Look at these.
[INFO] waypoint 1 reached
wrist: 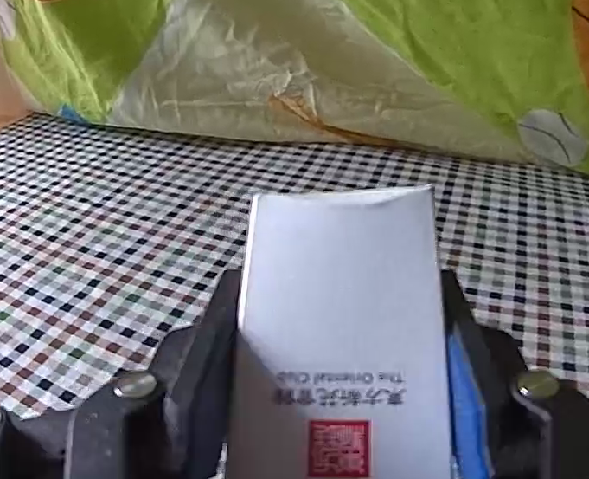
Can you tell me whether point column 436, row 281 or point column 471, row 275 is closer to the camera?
point column 436, row 281
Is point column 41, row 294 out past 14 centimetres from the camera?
yes
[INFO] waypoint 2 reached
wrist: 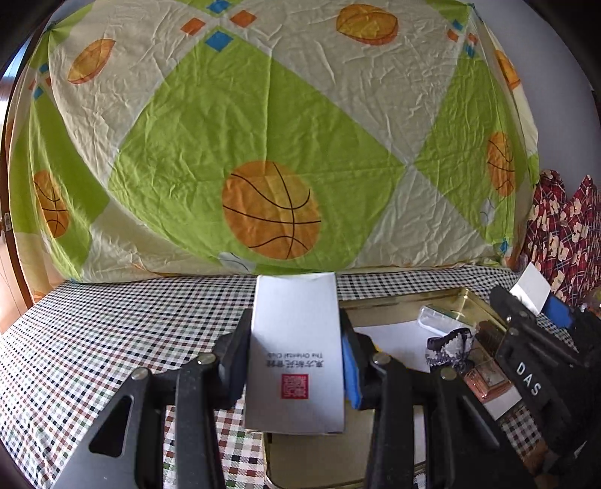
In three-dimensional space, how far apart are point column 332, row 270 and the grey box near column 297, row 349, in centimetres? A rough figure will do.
33 centimetres
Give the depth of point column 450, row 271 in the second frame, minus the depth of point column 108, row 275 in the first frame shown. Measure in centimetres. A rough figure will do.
12 centimetres
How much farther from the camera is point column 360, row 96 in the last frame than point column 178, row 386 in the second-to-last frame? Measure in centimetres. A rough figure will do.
21 centimetres
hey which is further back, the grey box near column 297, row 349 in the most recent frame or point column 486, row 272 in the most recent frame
point column 486, row 272 in the most recent frame
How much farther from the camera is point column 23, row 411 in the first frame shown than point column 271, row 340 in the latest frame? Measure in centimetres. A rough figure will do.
11 centimetres
